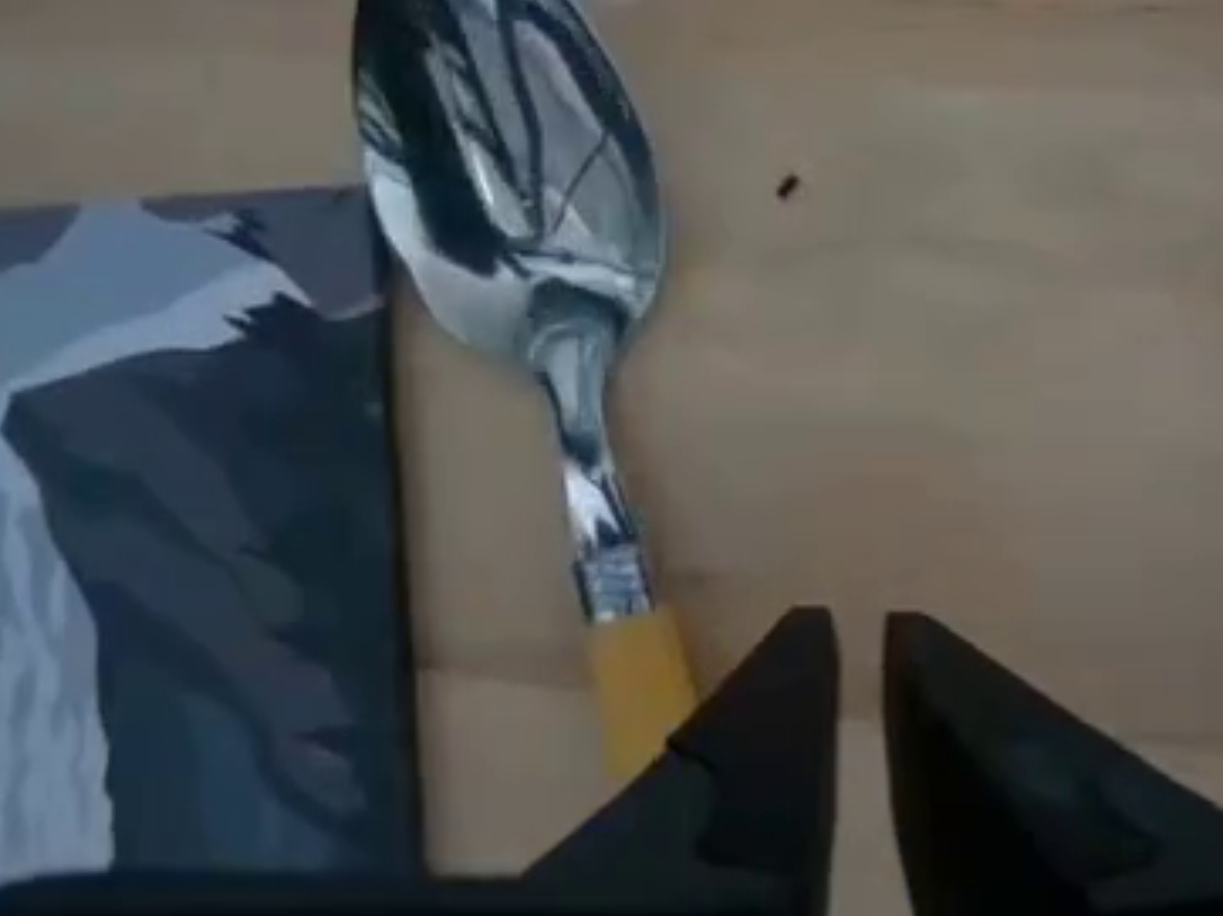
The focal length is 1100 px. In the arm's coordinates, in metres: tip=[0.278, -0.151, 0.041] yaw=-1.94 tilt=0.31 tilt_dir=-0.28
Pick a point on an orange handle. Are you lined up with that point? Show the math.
Orange handle: at (643, 684)
Where the gripper would land: (854, 595)
Offset right in the picture ≈ -0.030 m
Offset up in the picture ≈ -0.012 m
Picture right, in the arm's axes = (cos(yaw), sin(yaw)) = (cos(-1.94), sin(-1.94)) = (-0.361, -0.933)
Picture up, in the arm's axes = (-sin(yaw), cos(yaw)) = (0.933, -0.361)
Move = offset right × picture right + offset up × picture up = -0.030 × (-0.361, -0.933) + (-0.012) × (0.933, -0.361) = (0.000, 0.032) m
New position = tip + move = (0.278, -0.151) + (0.000, 0.032) = (0.278, -0.119) m
Distance to move = √(0.000² + 0.032²) = 0.032 m
Lined up (within 0.02 m)? 0.032 ≥ 0.02, so no
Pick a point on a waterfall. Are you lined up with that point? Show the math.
Waterfall: at (21, 535)
Where the gripper would land: (854, 595)
Offset right in the picture ≈ -0.123 m
Offset up in the picture ≈ 0.009 m
Picture right, in the arm's axes = (cos(yaw), sin(yaw)) = (cos(-1.94), sin(-1.94)) = (-0.361, -0.933)
Picture up, in the arm's axes = (-sin(yaw), cos(yaw)) = (0.933, -0.361)
Move = offset right × picture right + offset up × picture up = -0.123 × (-0.361, -0.933) + 0.009 × (0.933, -0.361) = (0.053, 0.112) m
New position = tip + move = (0.278, -0.151) + (0.053, 0.112) = (0.331, -0.039) m
Distance to move = √(0.053² + 0.112²) = 0.124 m
Lined up (within 0.02 m)? 0.124 ≥ 0.02, so no
